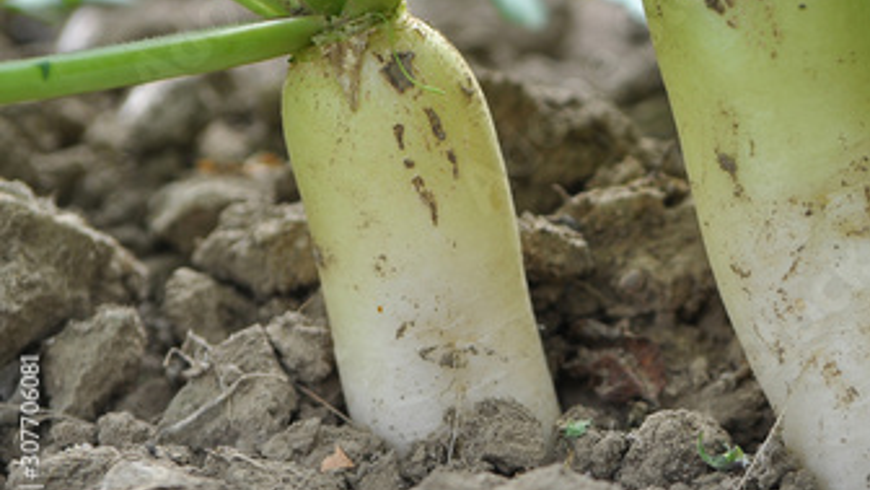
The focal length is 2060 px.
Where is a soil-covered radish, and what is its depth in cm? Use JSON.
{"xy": [816, 187], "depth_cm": 53.8}
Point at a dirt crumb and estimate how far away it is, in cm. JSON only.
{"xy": [94, 361], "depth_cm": 60.7}
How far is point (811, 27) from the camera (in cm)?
53.0
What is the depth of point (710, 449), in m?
0.548
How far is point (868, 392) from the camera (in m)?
0.542
